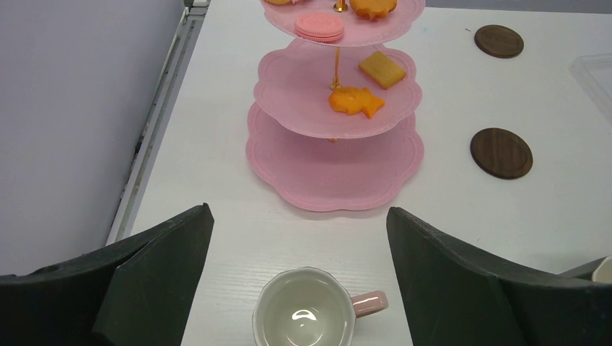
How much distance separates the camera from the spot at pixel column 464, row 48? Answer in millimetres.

586 mm.

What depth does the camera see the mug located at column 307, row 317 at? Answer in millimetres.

292 mm.

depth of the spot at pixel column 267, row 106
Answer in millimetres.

354 mm.

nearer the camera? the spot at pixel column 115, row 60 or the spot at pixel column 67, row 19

The spot at pixel column 67, row 19.

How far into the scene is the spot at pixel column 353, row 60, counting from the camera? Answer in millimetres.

414 mm.

